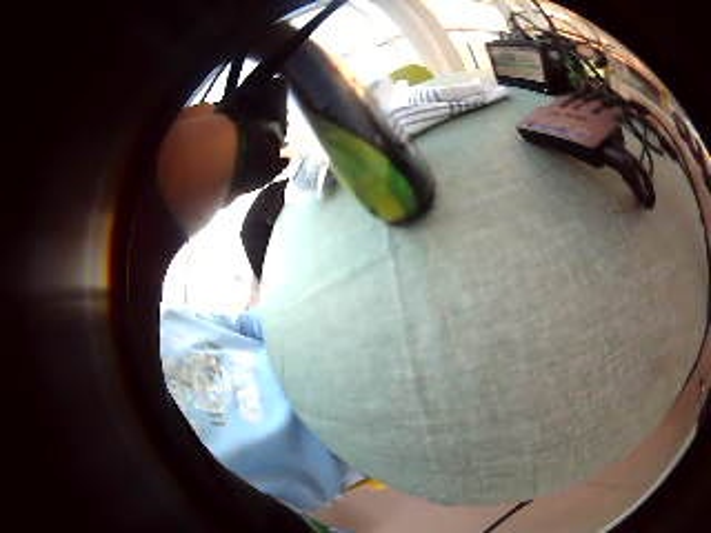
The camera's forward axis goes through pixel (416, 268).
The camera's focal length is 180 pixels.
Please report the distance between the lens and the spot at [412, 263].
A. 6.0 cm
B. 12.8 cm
B
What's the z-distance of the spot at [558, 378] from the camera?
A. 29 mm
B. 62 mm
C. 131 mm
B
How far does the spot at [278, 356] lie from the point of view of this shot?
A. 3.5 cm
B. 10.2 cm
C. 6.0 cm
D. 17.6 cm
D
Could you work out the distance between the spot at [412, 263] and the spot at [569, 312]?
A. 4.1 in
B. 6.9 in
A
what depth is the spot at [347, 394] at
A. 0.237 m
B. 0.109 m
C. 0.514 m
B
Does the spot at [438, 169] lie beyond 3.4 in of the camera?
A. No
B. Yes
B
